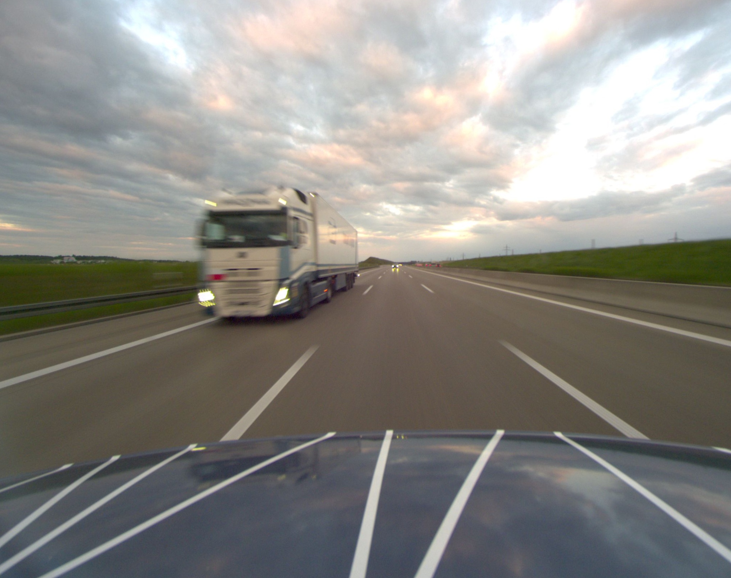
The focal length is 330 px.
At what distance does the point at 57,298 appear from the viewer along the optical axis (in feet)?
39.3

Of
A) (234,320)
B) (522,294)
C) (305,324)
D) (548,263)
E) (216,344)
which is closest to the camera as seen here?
(216,344)

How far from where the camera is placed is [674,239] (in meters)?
36.7

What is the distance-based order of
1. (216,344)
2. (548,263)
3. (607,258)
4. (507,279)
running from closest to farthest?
1. (216,344)
2. (507,279)
3. (607,258)
4. (548,263)

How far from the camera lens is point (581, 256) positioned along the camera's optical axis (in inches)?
2089

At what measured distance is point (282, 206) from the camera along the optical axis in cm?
867

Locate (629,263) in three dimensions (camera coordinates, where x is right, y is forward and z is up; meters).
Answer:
(33.77, 39.21, 3.16)

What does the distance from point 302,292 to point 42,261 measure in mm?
10168

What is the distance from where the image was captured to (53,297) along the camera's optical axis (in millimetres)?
11979

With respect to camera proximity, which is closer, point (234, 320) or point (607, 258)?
point (234, 320)

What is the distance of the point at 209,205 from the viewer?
871cm

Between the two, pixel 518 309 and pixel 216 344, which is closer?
pixel 216 344

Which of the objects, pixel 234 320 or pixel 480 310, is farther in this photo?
pixel 480 310

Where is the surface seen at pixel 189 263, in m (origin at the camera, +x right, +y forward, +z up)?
(-10.86, 21.25, 1.64)

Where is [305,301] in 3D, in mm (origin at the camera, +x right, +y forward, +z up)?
(-1708, 9816, -331)

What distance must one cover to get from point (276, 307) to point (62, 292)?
9068 mm

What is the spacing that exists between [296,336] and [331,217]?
22.9 feet

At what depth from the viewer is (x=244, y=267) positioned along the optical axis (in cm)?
865

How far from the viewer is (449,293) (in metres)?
17.2

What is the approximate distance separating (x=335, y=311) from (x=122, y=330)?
6.07 m

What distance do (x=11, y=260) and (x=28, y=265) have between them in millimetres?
649

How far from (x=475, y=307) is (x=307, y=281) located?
238 inches

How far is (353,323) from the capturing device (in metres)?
9.34
